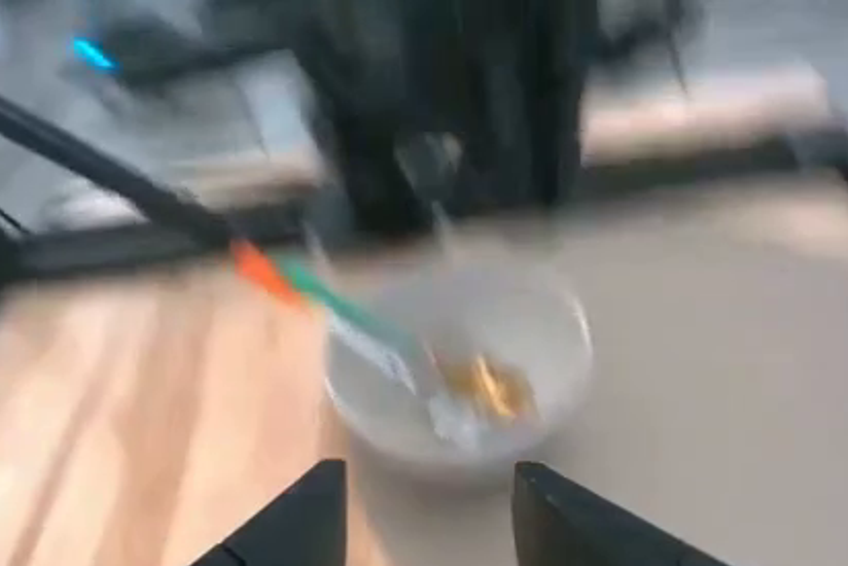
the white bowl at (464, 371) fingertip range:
13.2 in
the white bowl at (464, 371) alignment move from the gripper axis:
right 2.1 in / down 3.9 in
